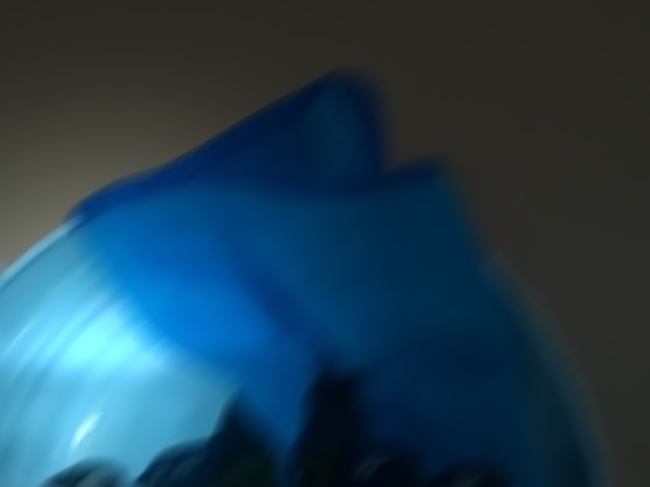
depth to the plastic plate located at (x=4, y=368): 6.5 inches
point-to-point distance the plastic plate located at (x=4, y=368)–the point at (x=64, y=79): 4.3 inches
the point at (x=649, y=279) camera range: 7.6 inches
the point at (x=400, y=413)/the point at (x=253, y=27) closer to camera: the point at (x=400, y=413)
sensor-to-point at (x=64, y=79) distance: 8.1 inches
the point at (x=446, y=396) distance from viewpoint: 5.3 inches
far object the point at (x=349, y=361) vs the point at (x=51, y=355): the point at (x=51, y=355)
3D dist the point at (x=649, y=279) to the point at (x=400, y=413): 4.6 inches
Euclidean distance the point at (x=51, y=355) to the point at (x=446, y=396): 4.8 inches
